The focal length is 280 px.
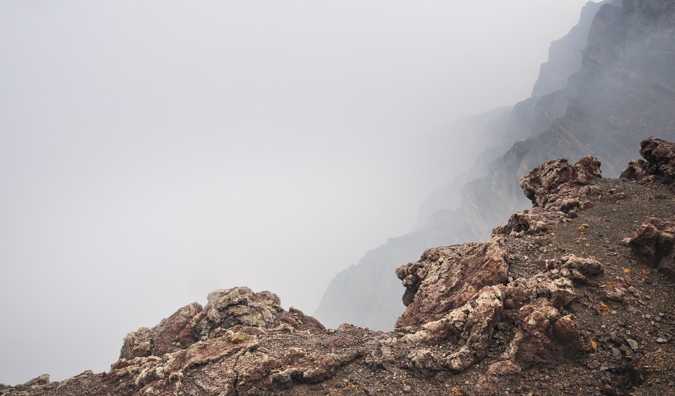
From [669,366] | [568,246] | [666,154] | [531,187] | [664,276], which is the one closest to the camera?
[669,366]

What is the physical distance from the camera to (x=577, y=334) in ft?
40.7

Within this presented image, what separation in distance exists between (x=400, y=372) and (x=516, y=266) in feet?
33.2

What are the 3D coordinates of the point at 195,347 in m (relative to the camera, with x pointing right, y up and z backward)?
(-9.00, -9.51, -18.00)

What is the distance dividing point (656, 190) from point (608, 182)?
362cm

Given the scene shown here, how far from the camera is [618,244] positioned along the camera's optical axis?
1720cm

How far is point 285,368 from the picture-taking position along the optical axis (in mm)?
15352

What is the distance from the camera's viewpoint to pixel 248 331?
20781 mm

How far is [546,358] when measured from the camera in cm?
1248

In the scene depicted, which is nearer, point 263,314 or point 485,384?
point 485,384

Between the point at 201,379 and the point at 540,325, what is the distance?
17.3 metres

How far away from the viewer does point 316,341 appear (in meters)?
17.9

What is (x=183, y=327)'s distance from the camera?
77.3 ft

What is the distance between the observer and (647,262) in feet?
50.2

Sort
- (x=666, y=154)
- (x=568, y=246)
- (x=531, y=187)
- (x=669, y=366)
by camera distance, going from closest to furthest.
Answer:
(x=669, y=366)
(x=568, y=246)
(x=666, y=154)
(x=531, y=187)

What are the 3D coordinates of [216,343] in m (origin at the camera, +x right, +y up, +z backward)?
(-7.99, -9.61, -18.73)

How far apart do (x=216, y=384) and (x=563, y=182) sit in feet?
107

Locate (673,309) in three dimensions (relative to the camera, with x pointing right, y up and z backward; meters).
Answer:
(14.98, -4.96, -12.66)

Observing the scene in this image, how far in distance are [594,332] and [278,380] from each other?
49.6 feet

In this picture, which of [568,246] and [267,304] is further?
[267,304]

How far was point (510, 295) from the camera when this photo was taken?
15.4 meters

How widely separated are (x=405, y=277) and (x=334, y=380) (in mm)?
11828

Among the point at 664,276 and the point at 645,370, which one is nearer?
the point at 645,370
